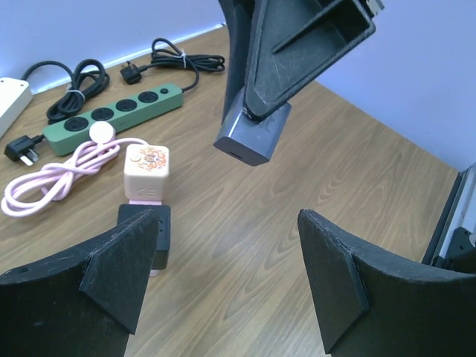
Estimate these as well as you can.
Prompt: A vertical line sweeps across the photo from left to right. Which does it reach last, the teal power strip or the dark plug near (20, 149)?
a. the dark plug
b. the teal power strip
Response: b

Prompt: Which horizontal direction in the camera image points from the dark plug toward the teal power strip: right or left?
a. right
b. left
Response: a

